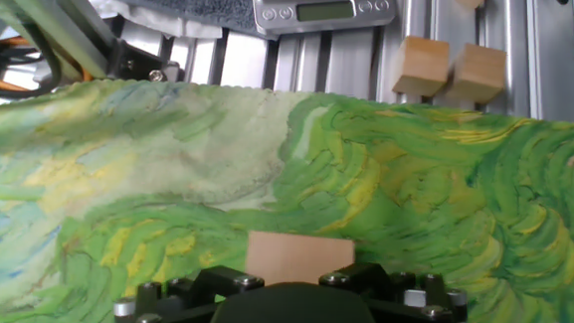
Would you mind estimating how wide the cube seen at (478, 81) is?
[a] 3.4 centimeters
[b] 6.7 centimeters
[a] 3.4 centimeters
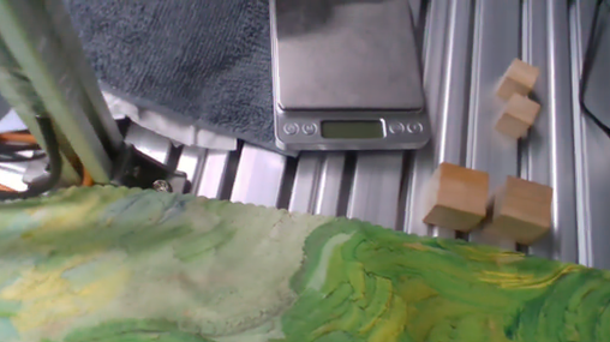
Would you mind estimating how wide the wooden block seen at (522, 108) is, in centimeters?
2.1 centimeters
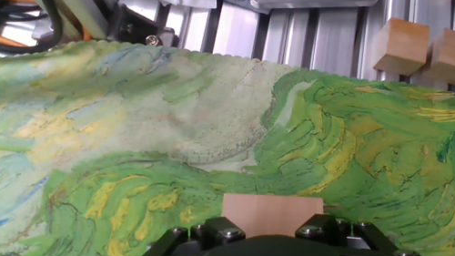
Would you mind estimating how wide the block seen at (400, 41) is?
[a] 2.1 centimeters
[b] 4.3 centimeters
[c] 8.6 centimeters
[b] 4.3 centimeters
